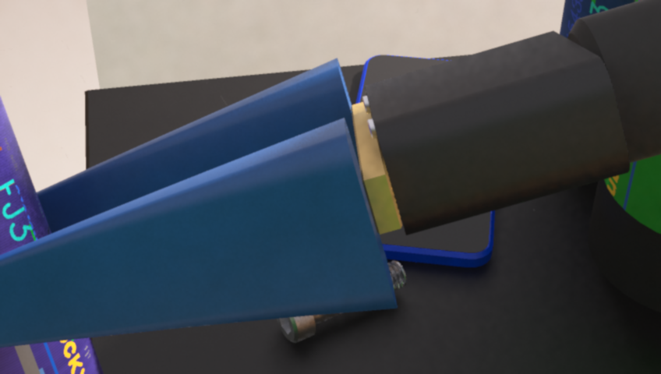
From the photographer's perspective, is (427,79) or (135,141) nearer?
(427,79)

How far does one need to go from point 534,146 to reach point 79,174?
0.476ft

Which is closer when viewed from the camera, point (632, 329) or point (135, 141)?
point (632, 329)

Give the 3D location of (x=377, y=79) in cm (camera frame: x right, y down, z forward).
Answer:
(2.4, -5.5, 57.9)

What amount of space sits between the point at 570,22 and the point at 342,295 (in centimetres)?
30.2

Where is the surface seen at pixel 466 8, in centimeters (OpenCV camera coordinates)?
(10.8, -14.2, 90.1)

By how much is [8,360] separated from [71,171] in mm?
1525

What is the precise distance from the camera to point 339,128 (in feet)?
0.816

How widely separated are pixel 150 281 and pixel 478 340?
0.737 feet

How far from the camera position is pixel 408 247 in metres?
0.484

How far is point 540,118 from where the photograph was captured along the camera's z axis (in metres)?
0.265

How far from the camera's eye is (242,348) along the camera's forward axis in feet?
1.479

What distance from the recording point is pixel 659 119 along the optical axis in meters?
0.281

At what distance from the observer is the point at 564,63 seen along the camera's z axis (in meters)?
0.273

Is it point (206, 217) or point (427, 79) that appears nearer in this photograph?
point (206, 217)

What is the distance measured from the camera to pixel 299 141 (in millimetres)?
252

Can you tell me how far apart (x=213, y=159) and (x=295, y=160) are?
0.100m

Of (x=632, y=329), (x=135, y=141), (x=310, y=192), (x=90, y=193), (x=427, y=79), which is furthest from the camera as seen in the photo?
(x=135, y=141)

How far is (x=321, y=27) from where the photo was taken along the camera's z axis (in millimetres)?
890

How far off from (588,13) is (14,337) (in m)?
0.316

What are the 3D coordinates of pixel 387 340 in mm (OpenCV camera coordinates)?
(23, 62, 454)

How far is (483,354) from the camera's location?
0.449 m

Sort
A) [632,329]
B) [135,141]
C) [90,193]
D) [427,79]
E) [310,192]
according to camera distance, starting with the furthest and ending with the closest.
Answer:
[135,141]
[632,329]
[90,193]
[427,79]
[310,192]
